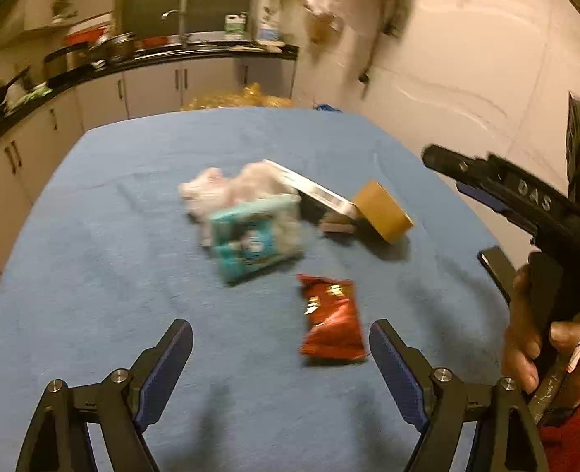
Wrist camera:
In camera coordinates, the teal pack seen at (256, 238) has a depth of 198 mm.
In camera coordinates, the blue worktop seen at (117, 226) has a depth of 221 mm.
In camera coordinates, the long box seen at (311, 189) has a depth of 240 mm.
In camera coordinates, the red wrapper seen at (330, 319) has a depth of 159 mm.
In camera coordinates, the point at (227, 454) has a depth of 107 mm.
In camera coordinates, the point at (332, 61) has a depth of 944 mm.
